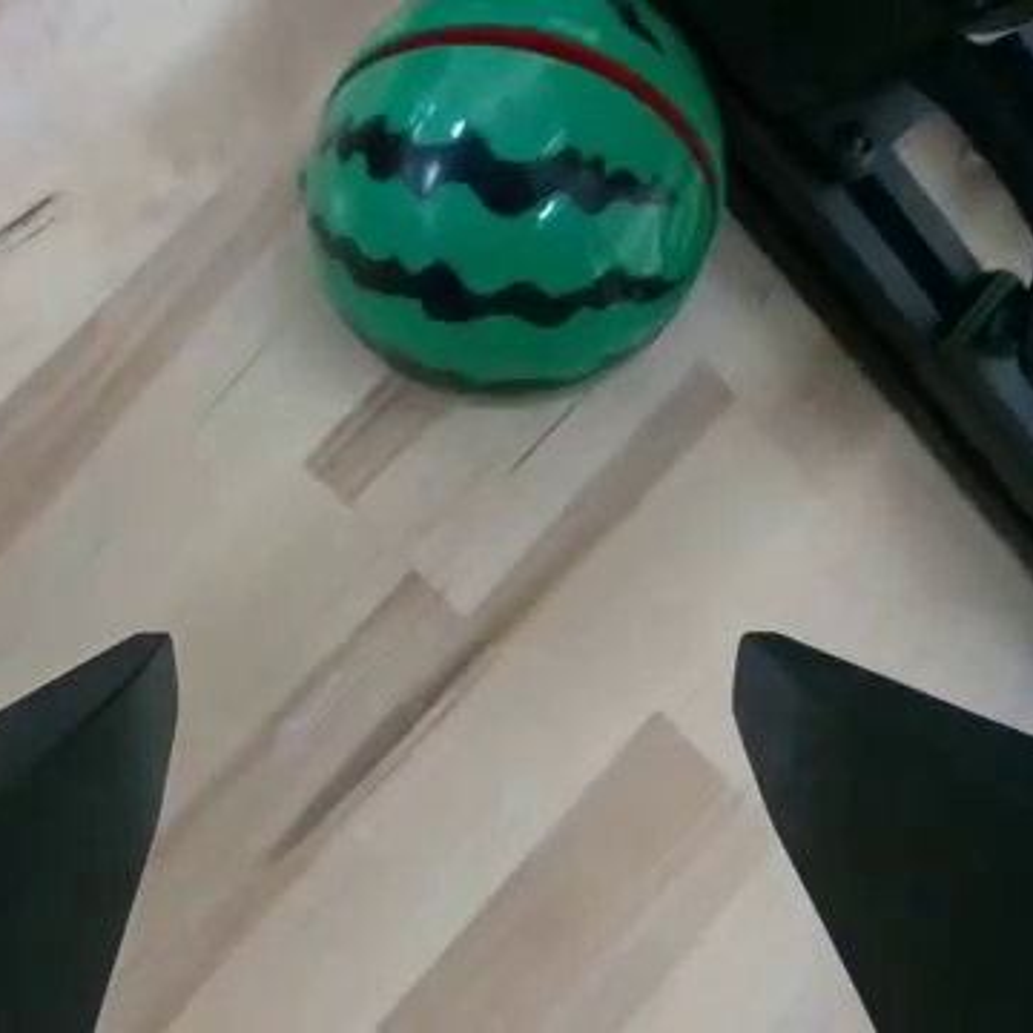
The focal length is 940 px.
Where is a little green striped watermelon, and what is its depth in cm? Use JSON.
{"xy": [517, 196], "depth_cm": 11.7}
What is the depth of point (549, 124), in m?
0.116
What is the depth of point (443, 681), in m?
0.181
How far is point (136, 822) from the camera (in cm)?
9.0
